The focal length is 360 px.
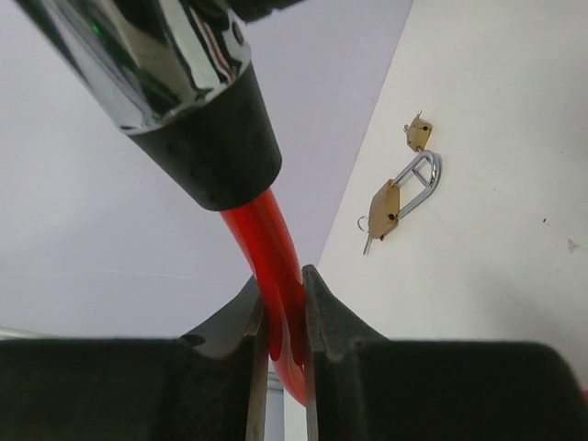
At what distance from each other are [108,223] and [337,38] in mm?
488

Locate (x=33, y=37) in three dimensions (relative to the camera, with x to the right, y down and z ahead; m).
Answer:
(-0.365, -0.263, 0.491)

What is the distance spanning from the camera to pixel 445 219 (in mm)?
298

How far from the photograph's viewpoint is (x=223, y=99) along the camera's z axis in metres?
0.062

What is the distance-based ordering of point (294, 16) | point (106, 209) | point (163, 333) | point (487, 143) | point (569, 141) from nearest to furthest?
point (569, 141)
point (487, 143)
point (294, 16)
point (106, 209)
point (163, 333)

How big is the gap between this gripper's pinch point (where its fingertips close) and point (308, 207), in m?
0.490

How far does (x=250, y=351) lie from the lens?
2.71 inches

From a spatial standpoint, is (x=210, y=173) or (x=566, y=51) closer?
(x=210, y=173)

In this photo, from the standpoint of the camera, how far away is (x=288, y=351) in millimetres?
111

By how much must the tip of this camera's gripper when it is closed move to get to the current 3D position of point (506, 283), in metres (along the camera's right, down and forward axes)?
(0.133, 0.016, 0.067)

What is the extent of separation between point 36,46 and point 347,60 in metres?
0.444

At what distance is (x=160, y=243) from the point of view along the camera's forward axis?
0.653 meters

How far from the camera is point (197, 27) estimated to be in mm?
55

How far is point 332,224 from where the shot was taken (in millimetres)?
653

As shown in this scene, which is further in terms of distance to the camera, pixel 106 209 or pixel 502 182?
pixel 106 209

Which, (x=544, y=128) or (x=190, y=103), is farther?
(x=544, y=128)

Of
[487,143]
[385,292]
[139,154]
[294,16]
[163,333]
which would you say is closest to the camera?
[487,143]

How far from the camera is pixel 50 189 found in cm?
59.1

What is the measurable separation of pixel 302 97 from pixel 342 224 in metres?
0.211

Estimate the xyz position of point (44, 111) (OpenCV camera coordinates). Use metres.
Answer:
(-0.382, -0.174, 0.536)

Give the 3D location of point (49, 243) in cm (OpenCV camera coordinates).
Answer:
(-44.5, 3.2, 63.7)

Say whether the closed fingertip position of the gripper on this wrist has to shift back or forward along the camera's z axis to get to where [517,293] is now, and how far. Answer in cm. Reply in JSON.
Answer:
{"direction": "forward", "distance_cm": 5.7}

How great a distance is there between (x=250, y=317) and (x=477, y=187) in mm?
234

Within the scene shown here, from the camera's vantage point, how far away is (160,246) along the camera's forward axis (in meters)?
0.656

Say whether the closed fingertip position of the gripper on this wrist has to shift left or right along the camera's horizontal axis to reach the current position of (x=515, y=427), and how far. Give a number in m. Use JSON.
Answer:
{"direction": "right", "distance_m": 0.022}

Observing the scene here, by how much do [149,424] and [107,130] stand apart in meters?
0.622

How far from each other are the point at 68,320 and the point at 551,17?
860 millimetres
